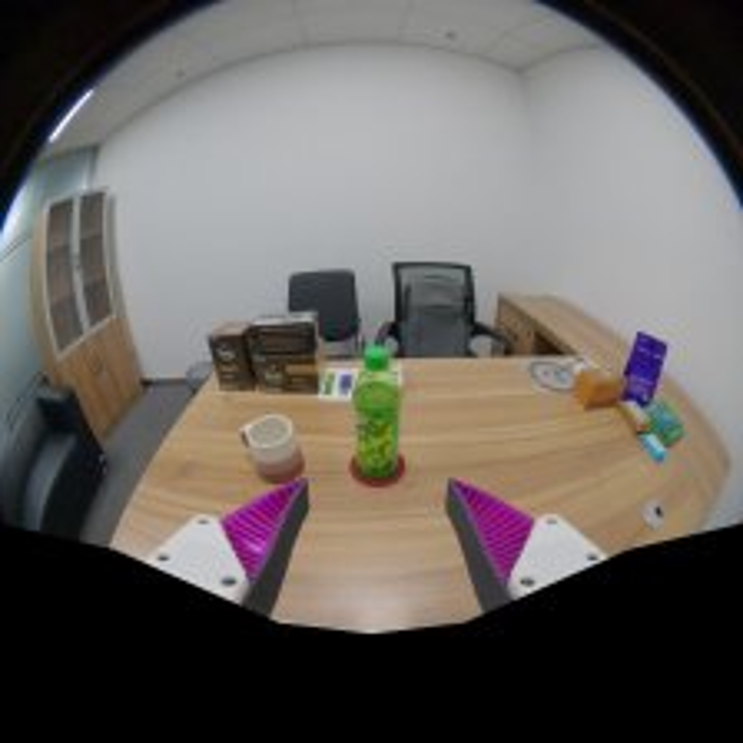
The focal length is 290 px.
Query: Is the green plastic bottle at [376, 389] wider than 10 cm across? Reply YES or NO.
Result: NO
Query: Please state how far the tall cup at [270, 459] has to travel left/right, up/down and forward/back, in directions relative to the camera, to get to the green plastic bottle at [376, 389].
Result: 15 cm right / 11 cm up / 4 cm back
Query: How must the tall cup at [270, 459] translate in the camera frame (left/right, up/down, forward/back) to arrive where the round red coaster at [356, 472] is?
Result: 12 cm right / 3 cm down / 4 cm forward
